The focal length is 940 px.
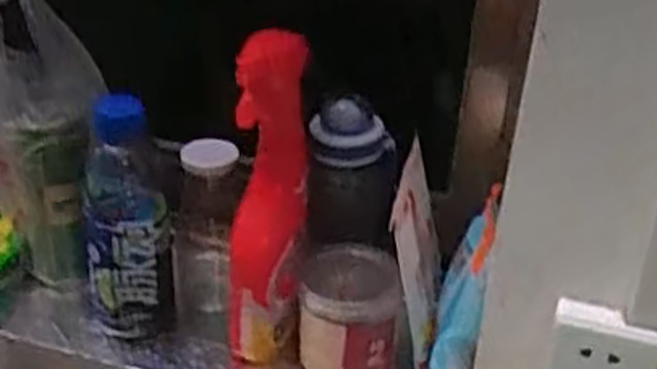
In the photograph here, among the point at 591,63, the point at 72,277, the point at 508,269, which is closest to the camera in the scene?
the point at 591,63

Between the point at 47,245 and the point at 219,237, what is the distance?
0.519 ft

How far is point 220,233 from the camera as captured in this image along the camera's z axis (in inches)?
34.32

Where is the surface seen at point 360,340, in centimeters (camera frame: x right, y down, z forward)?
(2.5, 12.3, 74.4)

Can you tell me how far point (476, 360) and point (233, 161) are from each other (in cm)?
25.8

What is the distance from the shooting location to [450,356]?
716 mm

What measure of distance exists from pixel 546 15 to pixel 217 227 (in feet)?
1.400

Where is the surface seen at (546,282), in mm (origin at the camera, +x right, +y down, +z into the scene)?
(143, 64, 629)

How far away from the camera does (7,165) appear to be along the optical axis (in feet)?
2.634

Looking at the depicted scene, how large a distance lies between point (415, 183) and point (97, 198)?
0.259 m

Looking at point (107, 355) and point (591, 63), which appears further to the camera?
point (107, 355)

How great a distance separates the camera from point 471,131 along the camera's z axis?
0.845 meters

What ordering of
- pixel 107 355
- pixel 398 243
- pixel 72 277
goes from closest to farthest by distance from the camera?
pixel 398 243
pixel 107 355
pixel 72 277

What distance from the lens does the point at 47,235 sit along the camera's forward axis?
2.768 ft

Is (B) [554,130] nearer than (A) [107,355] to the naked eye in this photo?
Yes

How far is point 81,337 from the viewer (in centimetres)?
79.1

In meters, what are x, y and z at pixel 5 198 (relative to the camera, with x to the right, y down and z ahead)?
(-0.294, 0.013, 0.841)

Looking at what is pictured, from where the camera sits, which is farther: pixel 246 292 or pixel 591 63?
pixel 246 292

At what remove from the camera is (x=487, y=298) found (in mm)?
652

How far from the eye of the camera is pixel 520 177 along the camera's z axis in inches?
23.77

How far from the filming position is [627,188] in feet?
1.917

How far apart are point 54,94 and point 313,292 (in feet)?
0.962

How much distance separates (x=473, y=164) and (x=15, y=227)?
0.423 m
